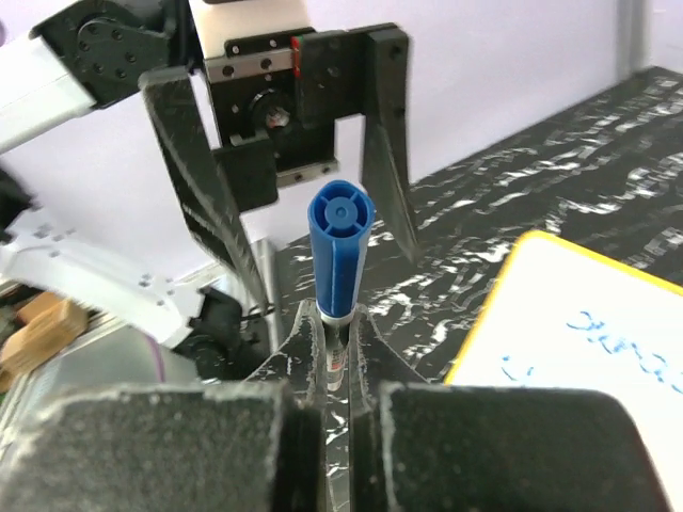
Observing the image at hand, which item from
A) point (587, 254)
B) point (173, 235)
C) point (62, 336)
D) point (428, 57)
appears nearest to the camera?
point (587, 254)

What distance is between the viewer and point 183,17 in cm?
26.0

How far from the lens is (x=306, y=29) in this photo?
221 mm

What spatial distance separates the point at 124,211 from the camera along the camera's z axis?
2.376 feet

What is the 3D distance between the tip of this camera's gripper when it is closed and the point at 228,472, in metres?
0.113

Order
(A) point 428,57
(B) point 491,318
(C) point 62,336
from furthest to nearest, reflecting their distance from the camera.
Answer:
(C) point 62,336, (A) point 428,57, (B) point 491,318

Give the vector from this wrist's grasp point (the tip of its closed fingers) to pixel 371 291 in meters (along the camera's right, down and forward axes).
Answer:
(0.040, 0.026, 0.461)

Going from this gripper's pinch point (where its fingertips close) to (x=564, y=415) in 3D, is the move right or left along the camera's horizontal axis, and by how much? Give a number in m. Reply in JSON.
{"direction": "right", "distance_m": 0.019}

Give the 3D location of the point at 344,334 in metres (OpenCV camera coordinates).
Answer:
(0.000, 0.023, 0.128)

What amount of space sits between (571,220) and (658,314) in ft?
1.000

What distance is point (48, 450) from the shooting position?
0.031 meters

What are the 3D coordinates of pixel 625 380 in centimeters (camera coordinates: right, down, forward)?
(19.5, 8.3, 28.7)

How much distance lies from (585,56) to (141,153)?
2.502 ft

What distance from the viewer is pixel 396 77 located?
0.229 meters

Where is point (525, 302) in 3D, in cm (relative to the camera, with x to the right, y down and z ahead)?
(15.7, 3.7, 36.3)

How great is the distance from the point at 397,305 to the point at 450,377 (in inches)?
6.64

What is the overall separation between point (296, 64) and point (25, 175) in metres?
0.649

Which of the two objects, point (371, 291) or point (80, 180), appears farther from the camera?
point (80, 180)

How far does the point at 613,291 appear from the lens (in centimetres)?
30.0

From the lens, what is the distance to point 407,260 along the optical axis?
2.038ft

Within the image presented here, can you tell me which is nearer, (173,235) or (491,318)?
(491,318)

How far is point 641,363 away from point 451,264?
0.315m

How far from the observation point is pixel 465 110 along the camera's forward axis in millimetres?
726

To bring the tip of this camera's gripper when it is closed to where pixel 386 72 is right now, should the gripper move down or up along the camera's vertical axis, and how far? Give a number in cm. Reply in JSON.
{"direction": "up", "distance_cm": 12.2}

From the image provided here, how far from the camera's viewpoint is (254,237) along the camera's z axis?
81.6 cm

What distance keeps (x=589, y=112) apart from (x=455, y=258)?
0.362 meters
